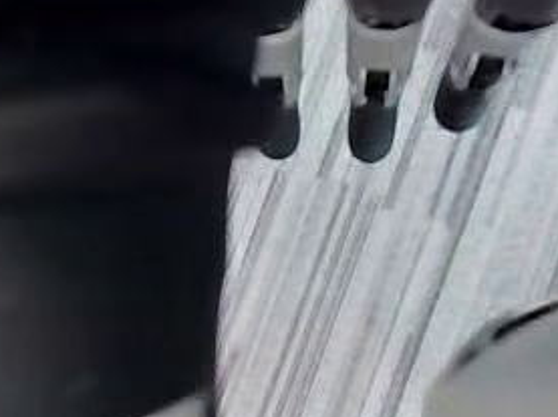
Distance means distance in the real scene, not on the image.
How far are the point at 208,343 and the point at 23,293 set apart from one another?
2.1cm

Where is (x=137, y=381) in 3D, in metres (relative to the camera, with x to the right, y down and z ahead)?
(-0.014, 0.017, 0.059)

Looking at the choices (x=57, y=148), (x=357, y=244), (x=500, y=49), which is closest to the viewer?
(x=57, y=148)

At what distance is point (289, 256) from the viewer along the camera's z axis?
629 mm

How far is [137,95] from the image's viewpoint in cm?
5.7

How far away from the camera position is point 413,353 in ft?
1.78

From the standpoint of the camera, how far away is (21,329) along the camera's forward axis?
5.5cm

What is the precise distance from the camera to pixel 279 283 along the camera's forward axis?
2.053ft

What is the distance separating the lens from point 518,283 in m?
0.52

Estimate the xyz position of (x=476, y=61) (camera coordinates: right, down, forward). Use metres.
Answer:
(0.044, -0.032, 0.142)

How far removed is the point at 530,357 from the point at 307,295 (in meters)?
0.52

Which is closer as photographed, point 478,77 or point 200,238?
point 200,238

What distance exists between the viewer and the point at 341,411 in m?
0.56

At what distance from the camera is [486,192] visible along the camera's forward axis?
1.838 feet

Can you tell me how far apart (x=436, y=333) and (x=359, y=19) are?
0.47 metres

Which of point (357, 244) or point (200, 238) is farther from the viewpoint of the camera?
point (357, 244)

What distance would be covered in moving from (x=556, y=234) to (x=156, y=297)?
526 mm

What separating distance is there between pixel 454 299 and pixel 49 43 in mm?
529

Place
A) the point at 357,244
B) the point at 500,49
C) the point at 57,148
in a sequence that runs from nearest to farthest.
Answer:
1. the point at 57,148
2. the point at 500,49
3. the point at 357,244

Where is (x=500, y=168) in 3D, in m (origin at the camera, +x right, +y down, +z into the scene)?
(0.202, -0.035, 0.561)

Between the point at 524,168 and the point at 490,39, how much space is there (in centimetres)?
45.8

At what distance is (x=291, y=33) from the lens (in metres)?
0.12
